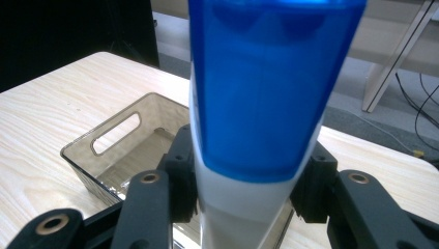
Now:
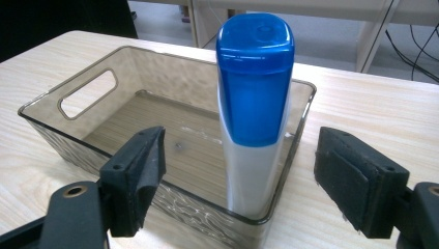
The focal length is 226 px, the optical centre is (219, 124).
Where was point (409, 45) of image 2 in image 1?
[417, 88]
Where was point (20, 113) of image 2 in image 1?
[61, 153]
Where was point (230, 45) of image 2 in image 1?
moved
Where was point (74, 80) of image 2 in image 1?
[107, 123]
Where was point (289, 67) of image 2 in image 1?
moved
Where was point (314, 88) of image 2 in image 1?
hidden
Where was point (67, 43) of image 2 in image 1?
[96, 65]
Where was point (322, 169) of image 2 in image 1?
on the gripper
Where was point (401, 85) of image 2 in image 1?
[393, 157]
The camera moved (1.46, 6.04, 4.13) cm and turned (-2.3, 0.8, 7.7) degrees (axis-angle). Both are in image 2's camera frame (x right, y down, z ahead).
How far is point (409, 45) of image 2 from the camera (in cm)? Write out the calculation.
In image 1: (417, 88)
Lens distortion: small
Corrected for the turn = (417, 88) rotated by (2.3, -0.8, -7.7) degrees = (406, 53)
Disparity in y = 53 - 45 = 8 px, too small to triangulate
Depth by eye ≈ 175.5 cm
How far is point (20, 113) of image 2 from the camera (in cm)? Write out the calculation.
In image 1: (61, 153)
Lens distortion: small
Corrected for the turn = (61, 153) rotated by (2.3, -0.8, -7.7) degrees = (62, 165)
Disparity in y = 165 - 113 = 52 px
Pixels from centre = 165 - 124 = 41 px
Depth = (focal length · move down - pixels from centre · move ahead) / disparity = (226 · 6.04 - 41 · 4.13) / 52 = (1365.04 - 169.33) / 52 = 1195.71 / 52 = 23.0 cm
